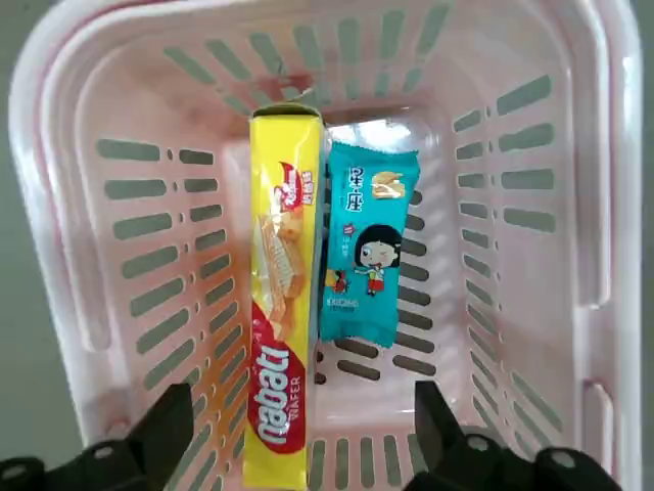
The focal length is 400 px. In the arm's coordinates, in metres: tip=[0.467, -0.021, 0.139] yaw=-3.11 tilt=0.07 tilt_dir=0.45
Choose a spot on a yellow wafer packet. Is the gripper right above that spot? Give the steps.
Yellow wafer packet: at (278, 338)
Spot straight below the gripper: (321, 328)
Gap right in the picture ≈ -0.018 m
Gap up in the picture ≈ 0.005 m, ignoring height (the point only appears below the landing spot because of the viewpoint)
Picture right, in the arm's axes = (cos(yaw), sin(yaw)) = (cos(-3.11), sin(-3.11)) = (-1.000, -0.032)
Picture up, in the arm's axes = (-sin(yaw), cos(yaw)) = (0.032, -1.000)
Move = gap right × picture right + gap up × picture up = -0.018 × (-1.000, -0.032) + 0.005 × (0.032, -1.000) = (0.018, -0.004) m
Target = tip + move = (0.467, -0.021) + (0.018, -0.004) = (0.485, -0.025) m
Length of the move = √(0.018² + (-0.004)²) = 0.018 m
Lined up (within 0.02 m)? 0.018 < 0.02, so yes
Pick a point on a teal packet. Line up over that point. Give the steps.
Teal packet: at (363, 262)
Spot straight below the gripper: (321, 328)
Gap right in the picture ≈ 0.024 m
Gap up in the picture ≈ 0.031 m
Picture right, in the arm's axes = (cos(yaw), sin(yaw)) = (cos(-3.11), sin(-3.11)) = (-1.000, -0.032)
Picture up, in the arm's axes = (-sin(yaw), cos(yaw)) = (0.032, -1.000)
Move = gap right × picture right + gap up × picture up = 0.024 × (-1.000, -0.032) + 0.031 × (0.032, -1.000) = (-0.023, -0.032) m
Target = tip + move = (0.467, -0.021) + (-0.023, -0.032) = (0.444, -0.053) m
Length of the move = √((-0.023)² + (-0.032)²) = 0.039 m
Already lined up (within 0.02 m)? 0.039 ≥ 0.02, so no
